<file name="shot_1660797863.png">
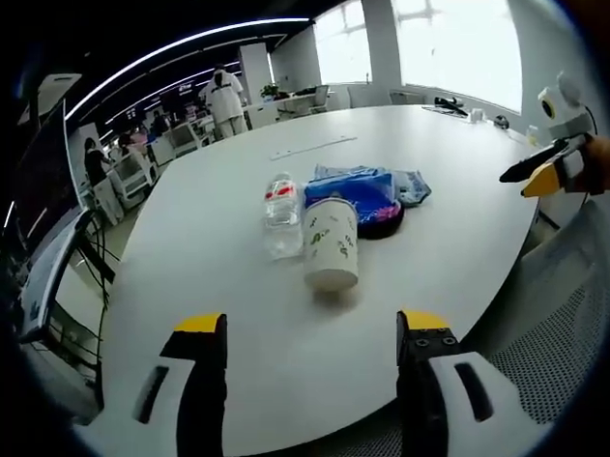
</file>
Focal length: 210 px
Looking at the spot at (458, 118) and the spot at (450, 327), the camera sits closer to the spot at (450, 327).
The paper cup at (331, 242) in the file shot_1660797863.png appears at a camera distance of 19.1 centimetres.
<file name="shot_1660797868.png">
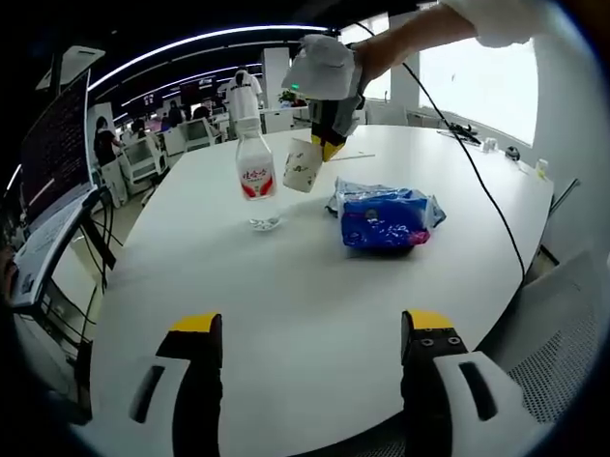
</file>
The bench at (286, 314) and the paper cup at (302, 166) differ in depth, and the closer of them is the bench.
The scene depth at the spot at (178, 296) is 22.7 centimetres.
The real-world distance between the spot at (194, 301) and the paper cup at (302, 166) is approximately 25.0 centimetres.
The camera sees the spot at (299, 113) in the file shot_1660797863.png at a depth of 326.6 centimetres.
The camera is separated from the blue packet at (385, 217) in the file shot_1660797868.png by 27.8 centimetres.
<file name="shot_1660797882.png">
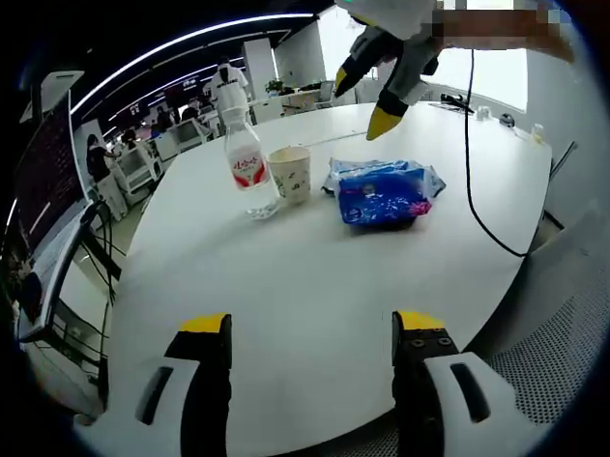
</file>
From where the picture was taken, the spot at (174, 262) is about 28.4 centimetres away.
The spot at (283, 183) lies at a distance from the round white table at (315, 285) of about 16.7 centimetres.
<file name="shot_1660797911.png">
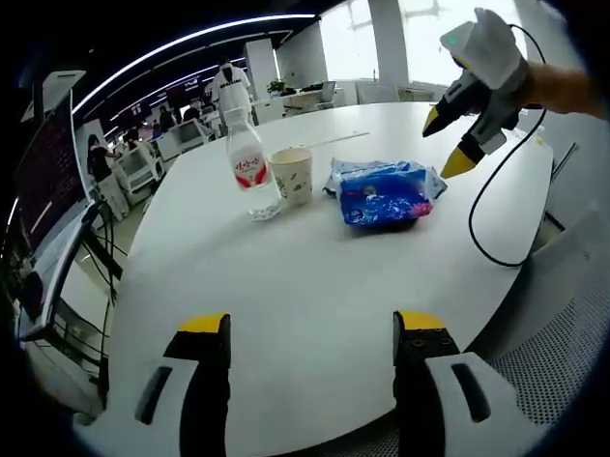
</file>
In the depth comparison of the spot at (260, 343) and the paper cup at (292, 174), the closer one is the spot at (260, 343).
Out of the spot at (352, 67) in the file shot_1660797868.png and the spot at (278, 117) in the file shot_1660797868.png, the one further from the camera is the spot at (278, 117) in the file shot_1660797868.png.
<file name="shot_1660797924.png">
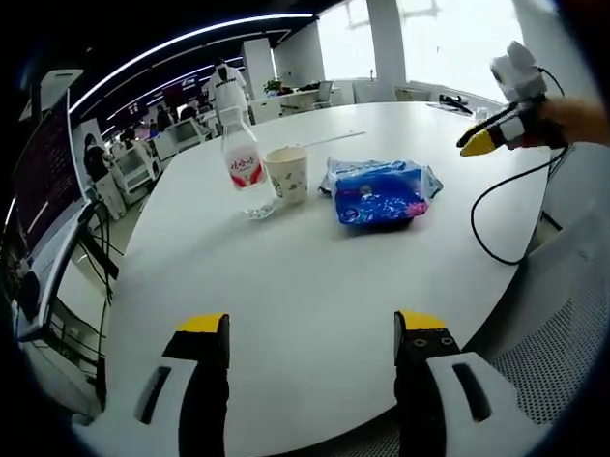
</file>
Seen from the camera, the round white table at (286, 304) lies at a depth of 20.6 centimetres.
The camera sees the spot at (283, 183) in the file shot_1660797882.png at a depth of 31.0 centimetres.
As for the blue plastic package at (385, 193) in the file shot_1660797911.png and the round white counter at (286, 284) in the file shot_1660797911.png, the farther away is the blue plastic package.
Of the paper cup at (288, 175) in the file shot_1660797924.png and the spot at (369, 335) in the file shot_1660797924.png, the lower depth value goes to the spot at (369, 335) in the file shot_1660797924.png.
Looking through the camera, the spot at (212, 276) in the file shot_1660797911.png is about 25.2 centimetres away.
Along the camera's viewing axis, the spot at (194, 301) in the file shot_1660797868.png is 22.1 centimetres out.
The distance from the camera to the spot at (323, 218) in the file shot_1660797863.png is 21.0 centimetres.
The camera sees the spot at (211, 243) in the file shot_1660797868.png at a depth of 31.2 centimetres.
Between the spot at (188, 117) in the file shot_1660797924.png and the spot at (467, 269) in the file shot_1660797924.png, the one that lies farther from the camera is the spot at (188, 117) in the file shot_1660797924.png.
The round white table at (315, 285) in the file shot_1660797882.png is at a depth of 21.9 centimetres.
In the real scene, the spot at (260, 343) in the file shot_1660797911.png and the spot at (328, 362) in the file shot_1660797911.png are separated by 6.9 centimetres, point to point.
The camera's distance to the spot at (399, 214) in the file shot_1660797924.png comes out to 24.7 centimetres.
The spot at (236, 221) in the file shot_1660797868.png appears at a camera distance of 35.8 centimetres.
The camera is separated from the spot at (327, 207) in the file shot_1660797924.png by 32.1 centimetres.
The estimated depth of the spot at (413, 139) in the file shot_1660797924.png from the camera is 51.9 centimetres.
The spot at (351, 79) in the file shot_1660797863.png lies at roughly 312.8 centimetres from the camera.
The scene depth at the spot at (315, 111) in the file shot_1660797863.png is 300.0 centimetres.
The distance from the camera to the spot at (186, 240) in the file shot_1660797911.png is 32.6 centimetres.
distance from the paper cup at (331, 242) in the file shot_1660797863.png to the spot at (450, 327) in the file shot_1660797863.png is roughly 15.6 centimetres
